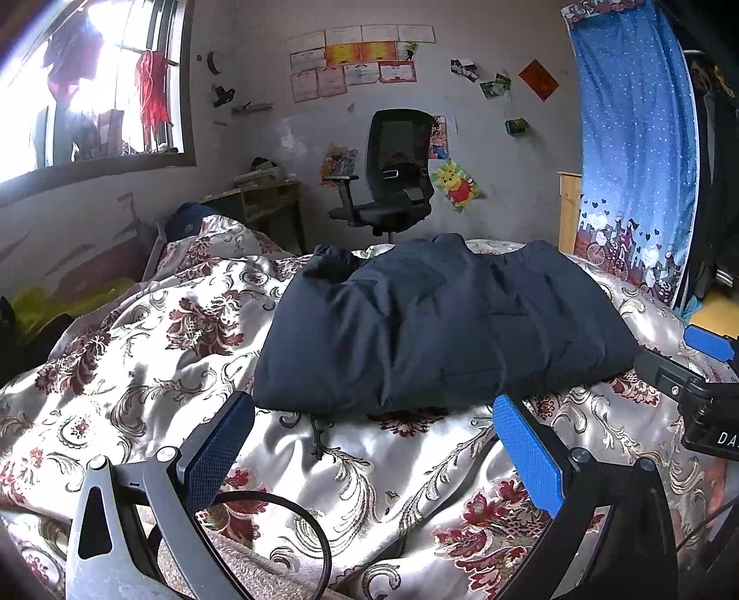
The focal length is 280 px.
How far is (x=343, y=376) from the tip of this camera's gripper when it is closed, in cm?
13.8

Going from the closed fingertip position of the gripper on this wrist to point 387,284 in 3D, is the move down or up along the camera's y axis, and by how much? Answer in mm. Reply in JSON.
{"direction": "up", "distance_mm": 65}

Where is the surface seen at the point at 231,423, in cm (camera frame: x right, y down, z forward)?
(-4.9, 3.9, 8.5)

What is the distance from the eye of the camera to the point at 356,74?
155.3cm

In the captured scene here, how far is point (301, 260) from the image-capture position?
806mm

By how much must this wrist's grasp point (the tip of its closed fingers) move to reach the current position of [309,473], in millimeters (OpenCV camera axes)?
(-52, 105, 79)

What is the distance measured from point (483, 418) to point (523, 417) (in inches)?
8.44

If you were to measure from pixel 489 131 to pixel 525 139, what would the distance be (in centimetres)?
33.3

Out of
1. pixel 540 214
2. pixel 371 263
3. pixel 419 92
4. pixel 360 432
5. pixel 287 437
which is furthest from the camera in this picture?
pixel 540 214

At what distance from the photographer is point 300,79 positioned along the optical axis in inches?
60.86

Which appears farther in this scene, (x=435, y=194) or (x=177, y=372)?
(x=435, y=194)

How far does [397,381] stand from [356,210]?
1202mm

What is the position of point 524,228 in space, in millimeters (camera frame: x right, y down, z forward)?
(1324, -702, 2098)

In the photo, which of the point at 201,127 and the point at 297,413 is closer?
the point at 297,413

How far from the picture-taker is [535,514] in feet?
0.516

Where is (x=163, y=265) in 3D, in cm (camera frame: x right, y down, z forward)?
(-60.1, -13.1, 65.5)

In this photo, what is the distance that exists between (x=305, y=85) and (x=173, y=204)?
4.578 ft

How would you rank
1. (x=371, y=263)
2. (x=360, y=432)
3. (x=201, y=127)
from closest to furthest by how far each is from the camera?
(x=360, y=432)
(x=371, y=263)
(x=201, y=127)

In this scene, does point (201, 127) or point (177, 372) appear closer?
point (177, 372)

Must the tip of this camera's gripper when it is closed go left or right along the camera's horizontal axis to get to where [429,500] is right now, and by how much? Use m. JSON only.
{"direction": "right", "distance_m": 0.047}

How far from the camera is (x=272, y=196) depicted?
139.9 centimetres

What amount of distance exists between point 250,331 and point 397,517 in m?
0.367

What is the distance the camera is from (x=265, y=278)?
563mm

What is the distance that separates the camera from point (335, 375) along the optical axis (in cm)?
26.3

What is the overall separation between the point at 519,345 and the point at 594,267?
39.5cm

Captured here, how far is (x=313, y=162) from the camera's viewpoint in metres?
1.872

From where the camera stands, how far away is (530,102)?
158.0cm
